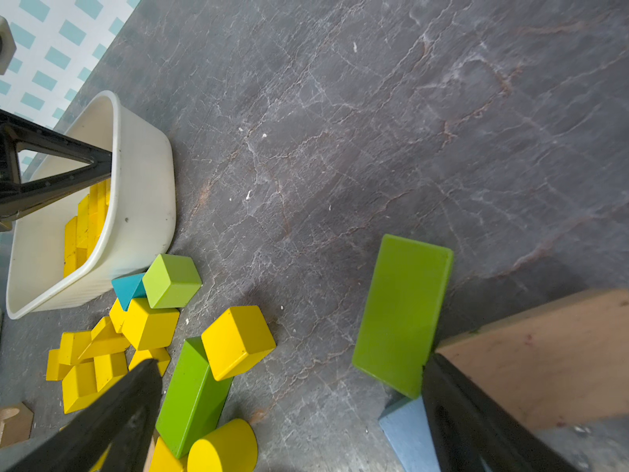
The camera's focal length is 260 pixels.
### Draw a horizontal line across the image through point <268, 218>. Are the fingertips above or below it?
In the image, the fingertips are below point <268, 218>.

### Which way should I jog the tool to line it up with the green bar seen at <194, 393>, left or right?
Left, I think.

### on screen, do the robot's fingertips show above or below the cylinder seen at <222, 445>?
The robot's fingertips appear above the cylinder seen at <222, 445> in the picture.

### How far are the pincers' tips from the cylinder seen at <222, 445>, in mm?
The gap is 98 millimeters.

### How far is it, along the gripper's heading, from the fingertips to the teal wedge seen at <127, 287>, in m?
0.120 meters.

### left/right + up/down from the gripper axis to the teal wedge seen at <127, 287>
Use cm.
You'd move 14.1 centimeters left and 5.8 centimeters down.

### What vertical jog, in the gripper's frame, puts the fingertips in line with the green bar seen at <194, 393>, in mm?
Go 74 millimeters down.

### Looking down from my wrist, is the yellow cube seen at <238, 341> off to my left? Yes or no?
Yes.

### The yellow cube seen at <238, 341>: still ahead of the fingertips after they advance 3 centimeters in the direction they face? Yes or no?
Yes.

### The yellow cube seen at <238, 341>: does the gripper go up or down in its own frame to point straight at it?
It's down in the gripper's frame.

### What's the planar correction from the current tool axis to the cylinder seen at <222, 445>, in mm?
It's 39 millimeters left and 87 millimeters down in the gripper's frame.

